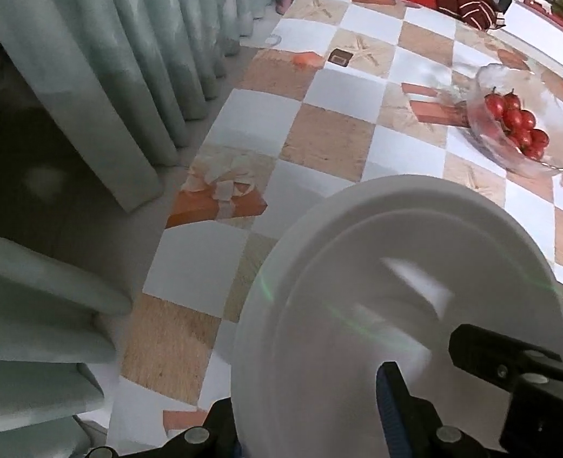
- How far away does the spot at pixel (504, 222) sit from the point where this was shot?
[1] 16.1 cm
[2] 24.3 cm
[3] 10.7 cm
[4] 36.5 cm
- [3]
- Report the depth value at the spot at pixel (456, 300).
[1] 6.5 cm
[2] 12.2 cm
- [2]
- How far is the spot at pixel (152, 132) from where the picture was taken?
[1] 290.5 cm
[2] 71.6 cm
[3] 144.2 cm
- [2]
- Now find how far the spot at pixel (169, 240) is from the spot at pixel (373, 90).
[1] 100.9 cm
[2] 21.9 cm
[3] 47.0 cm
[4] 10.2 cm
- [2]
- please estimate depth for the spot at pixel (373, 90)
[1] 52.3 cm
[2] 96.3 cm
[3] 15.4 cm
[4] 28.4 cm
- [4]
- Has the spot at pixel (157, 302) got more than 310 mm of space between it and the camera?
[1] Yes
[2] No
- [2]
